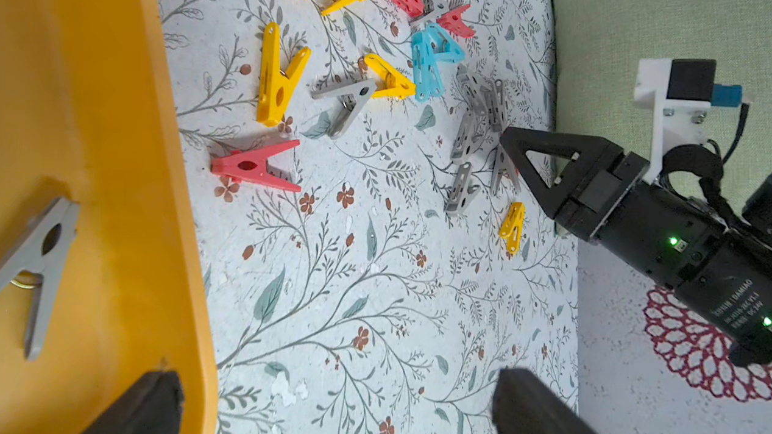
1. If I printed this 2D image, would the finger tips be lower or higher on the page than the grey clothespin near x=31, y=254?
lower
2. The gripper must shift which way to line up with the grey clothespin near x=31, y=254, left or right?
left
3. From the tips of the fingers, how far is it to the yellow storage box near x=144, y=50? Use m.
0.12m
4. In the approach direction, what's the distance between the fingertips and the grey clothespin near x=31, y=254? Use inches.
2in
